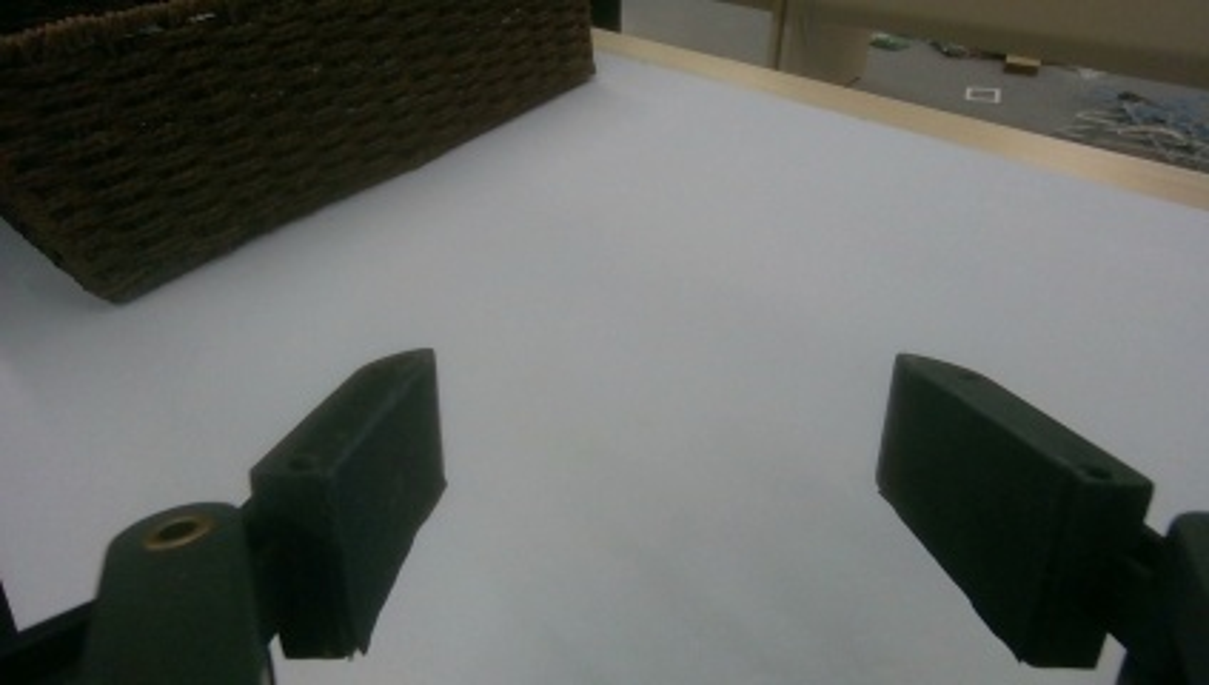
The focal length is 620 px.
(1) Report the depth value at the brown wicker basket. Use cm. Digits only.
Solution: 29
